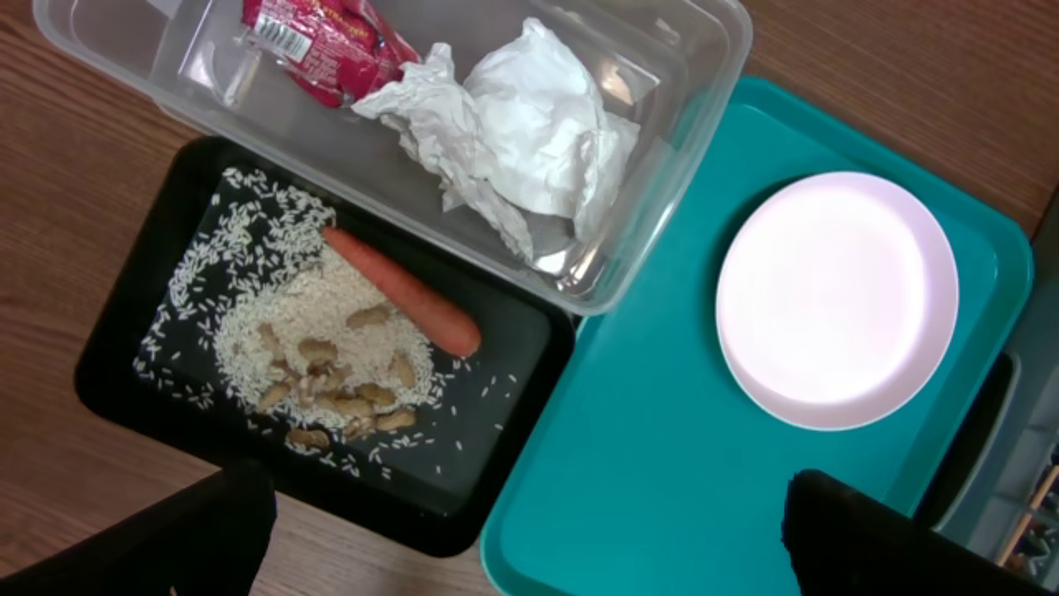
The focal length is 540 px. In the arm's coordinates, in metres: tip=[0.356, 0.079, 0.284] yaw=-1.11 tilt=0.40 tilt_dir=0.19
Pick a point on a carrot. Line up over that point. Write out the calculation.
Carrot: at (442, 322)
Where the gripper would land: (482, 318)
Error right in the picture ≈ -0.026 m
Error up in the picture ≈ 0.001 m
Picture right, in the arm's axes = (cos(yaw), sin(yaw)) = (cos(-1.11), sin(-1.11)) = (0.445, -0.896)
Picture up, in the arm's axes = (-sin(yaw), cos(yaw)) = (0.896, 0.445)
Move = error right * picture right + error up * picture up = -0.026 * (0.445, -0.896) + 0.001 * (0.896, 0.445) = (-0.011, 0.024) m
Target = tip + move = (0.356, 0.079) + (-0.011, 0.024) = (0.345, 0.103) m
Distance to move = sqrt((-0.011)^2 + 0.024^2) = 0.026 m
Lined up before moving (within 0.02 m)? 0.026 >= 0.02, so no
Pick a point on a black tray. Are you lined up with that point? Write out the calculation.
Black tray: at (424, 510)
Where the gripper would land: (482, 318)
Error right in the picture ≈ -0.040 m
Error up in the picture ≈ -0.140 m
Picture right, in the arm's axes = (cos(yaw), sin(yaw)) = (cos(-1.11), sin(-1.11)) = (0.445, -0.896)
Picture up, in the arm's axes = (-sin(yaw), cos(yaw)) = (0.896, 0.445)
Move = error right * picture right + error up * picture up = -0.040 * (0.445, -0.896) + (-0.140) * (0.896, 0.445) = (-0.143, -0.026) m
Target = tip + move = (0.356, 0.079) + (-0.143, -0.026) = (0.213, 0.053) m
Distance to move = sqrt((-0.143)^2 + (-0.026)^2) = 0.145 m
Lined up (within 0.02 m)? 0.145 >= 0.02, so no
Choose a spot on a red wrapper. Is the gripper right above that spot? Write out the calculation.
Red wrapper: at (340, 48)
Where the gripper would land: (482, 318)
Error right in the picture ≈ -0.091 m
Error up in the picture ≈ 0.174 m
Picture right, in the arm's axes = (cos(yaw), sin(yaw)) = (cos(-1.11), sin(-1.11)) = (0.445, -0.896)
Picture up, in the arm's axes = (-sin(yaw), cos(yaw)) = (0.896, 0.445)
Move = error right * picture right + error up * picture up = -0.091 * (0.445, -0.896) + 0.174 * (0.896, 0.445) = (0.115, 0.159) m
Target = tip + move = (0.356, 0.079) + (0.115, 0.159) = (0.471, 0.238) m
Distance to move = sqrt(0.115^2 + 0.159^2) = 0.196 m
Lined up (within 0.02 m)? 0.196 >= 0.02, so no
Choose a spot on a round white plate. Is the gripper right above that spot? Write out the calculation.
Round white plate: at (839, 283)
Where the gripper would land: (482, 318)
Error right in the picture ≈ 0.266 m
Error up in the picture ≈ 0.028 m
Picture right, in the arm's axes = (cos(yaw), sin(yaw)) = (cos(-1.11), sin(-1.11)) = (0.445, -0.896)
Picture up, in the arm's axes = (-sin(yaw), cos(yaw)) = (0.896, 0.445)
Move = error right * picture right + error up * picture up = 0.266 * (0.445, -0.896) + 0.028 * (0.896, 0.445) = (0.143, -0.226) m
Target = tip + move = (0.356, 0.079) + (0.143, -0.226) = (0.499, -0.147) m
Distance to move = sqrt(0.143^2 + (-0.226)^2) = 0.267 m
Lined up (within 0.02 m)? 0.267 >= 0.02, so no
